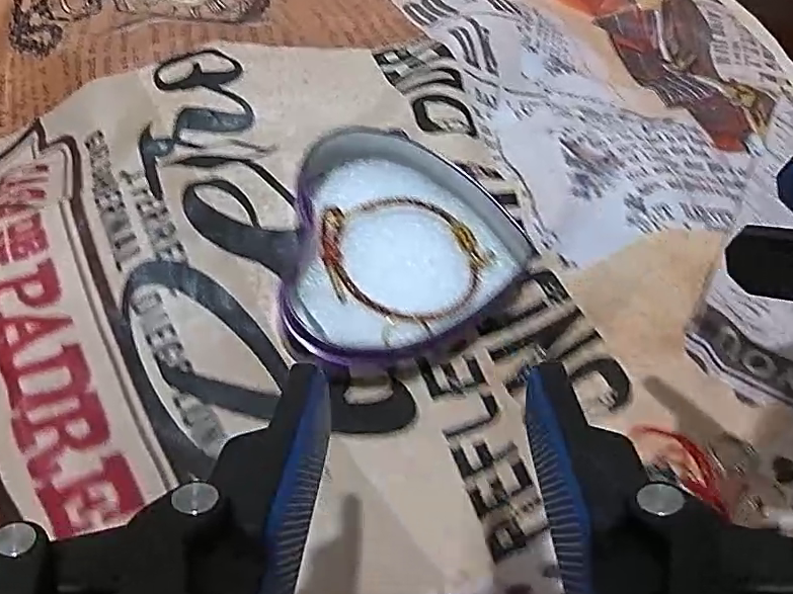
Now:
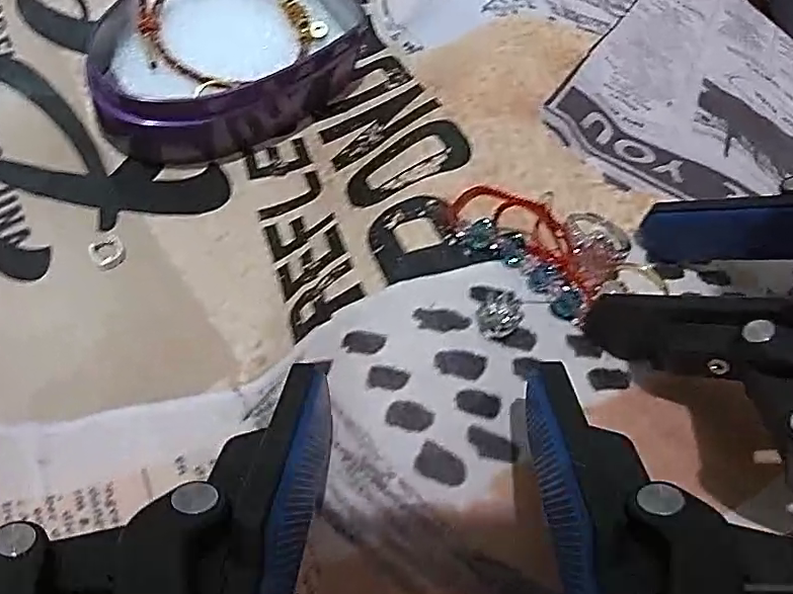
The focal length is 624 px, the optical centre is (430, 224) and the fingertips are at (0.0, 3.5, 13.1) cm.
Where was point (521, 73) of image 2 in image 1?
[669, 306]
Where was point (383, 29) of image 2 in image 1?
[535, 236]
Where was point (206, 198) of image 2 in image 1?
[394, 419]
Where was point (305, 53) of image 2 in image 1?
[477, 281]
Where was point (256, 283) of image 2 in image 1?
[452, 506]
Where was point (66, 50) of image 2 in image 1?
[241, 259]
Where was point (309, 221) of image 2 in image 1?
[492, 446]
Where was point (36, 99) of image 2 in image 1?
[218, 312]
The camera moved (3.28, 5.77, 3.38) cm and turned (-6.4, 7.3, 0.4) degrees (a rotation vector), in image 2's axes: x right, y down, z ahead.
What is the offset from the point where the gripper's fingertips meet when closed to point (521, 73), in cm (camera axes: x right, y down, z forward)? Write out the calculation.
Match in image 1: (669, 306)
Lens distortion: small
With the camera's turn undone = (669, 306) rotated by (6.4, -7.3, -0.4) degrees = (580, 233)
Shift in y = 233 - 73 = 160 px
Pixels from centre = 233 - 224 = 9 px
Depth = (focal length * move down - pixels from centre * move ahead) / shift = (624 * 5.77 - 9 * 3.38) / 160 = (3600.48 - 30.42) / 160 = 3570.06 / 160 = 22.3 cm
Right of the camera: about 3.3 cm
Down from the camera: about -5.6 cm
Offset = (right, down, depth) - fingertips = (3.3, -5.6, 22.3) - (0.0, 3.5, 13.1) = (3.3, -9.1, 9.2) cm
Between the fingers? no
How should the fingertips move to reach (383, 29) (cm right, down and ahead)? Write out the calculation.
Match in image 1: (535, 236)
Lens distortion: small
With the camera's turn undone = (535, 236) rotated by (6.4, -7.3, -0.4) degrees = (455, 166)
Shift in y = 166 - 29 = 137 px
Pixels from centre = 166 - 224 = -58 px
Depth = (focal length * move down - pixels from centre * move ahead) / shift = (624 * 5.77 - (-58) * 3.38) / 137 = (3600.48 - (-196.04)) / 137 = 3796.52 / 137 = 27.7 cm
Right of the camera: about -2.2 cm
Down from the camera: about -9.0 cm
Offset = (right, down, depth) - fingertips = (-2.2, -9.0, 27.7) - (0.0, 3.5, 13.1) = (-2.2, -12.5, 14.6) cm
Between the fingers? no
